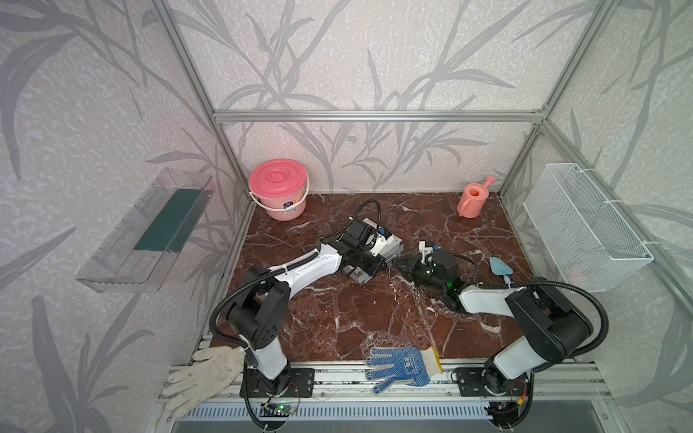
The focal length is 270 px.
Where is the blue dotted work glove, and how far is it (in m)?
(408, 366), 0.776 m
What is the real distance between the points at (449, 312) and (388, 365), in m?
0.267
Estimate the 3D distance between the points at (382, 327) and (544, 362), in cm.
46.5
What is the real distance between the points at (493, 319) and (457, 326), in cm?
12.4
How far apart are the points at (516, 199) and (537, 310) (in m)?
0.829
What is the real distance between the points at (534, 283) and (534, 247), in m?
0.654
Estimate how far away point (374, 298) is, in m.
0.915
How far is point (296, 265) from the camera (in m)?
0.544
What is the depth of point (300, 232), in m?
1.098
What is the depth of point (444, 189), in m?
1.270
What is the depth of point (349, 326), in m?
0.857
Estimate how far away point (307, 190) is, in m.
1.082
